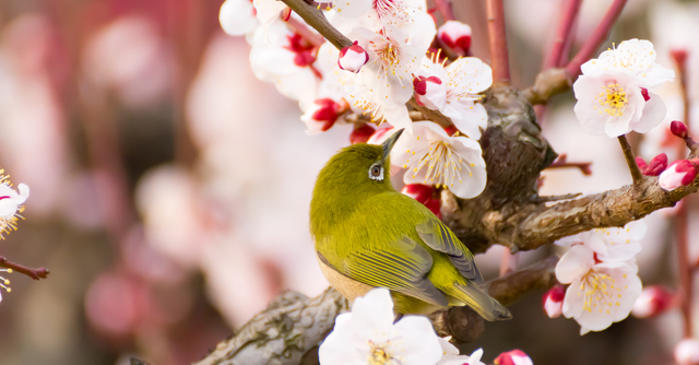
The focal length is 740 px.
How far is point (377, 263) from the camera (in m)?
0.233
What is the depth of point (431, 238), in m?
0.234
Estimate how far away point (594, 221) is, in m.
0.216
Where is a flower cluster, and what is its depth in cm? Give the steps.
Pixel: (601, 275)
Opposite edges: (582, 333), (615, 228)
Size in pixels = √((615 - 582)² + (333 - 228)²) = 110 px
Actual size ≈ 3.5 cm
Depth = focal length · actual size / size in pixels = 740 · 3.5 / 110 = 23.5 cm
